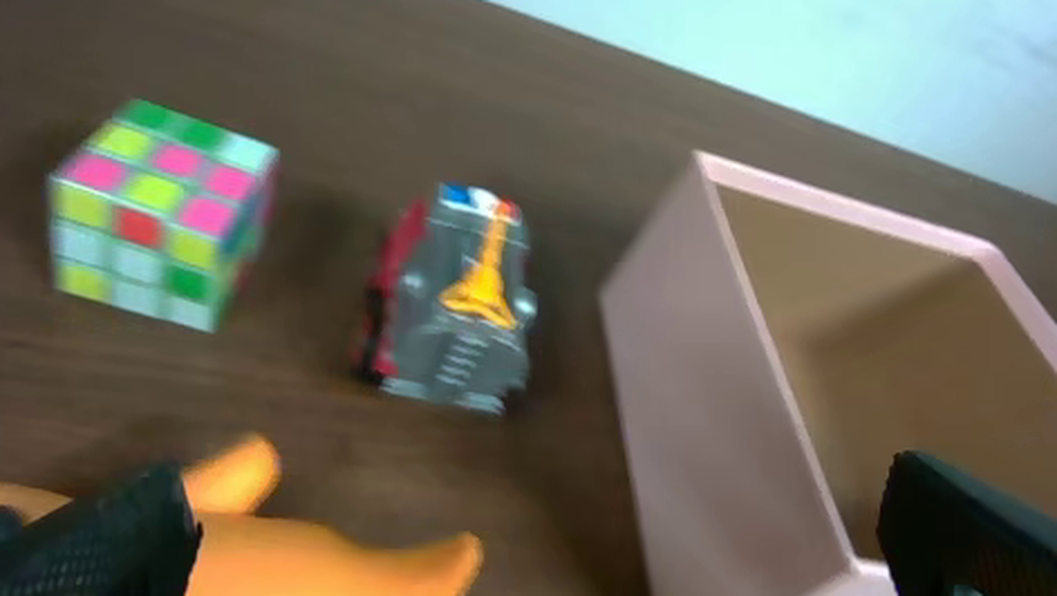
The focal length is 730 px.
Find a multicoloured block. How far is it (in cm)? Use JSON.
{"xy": [162, 191], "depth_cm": 25.2}
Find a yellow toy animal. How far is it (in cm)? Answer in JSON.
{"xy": [285, 583], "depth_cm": 17.7}
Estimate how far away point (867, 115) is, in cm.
71.0
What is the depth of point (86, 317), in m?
0.270
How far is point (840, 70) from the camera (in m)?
0.673
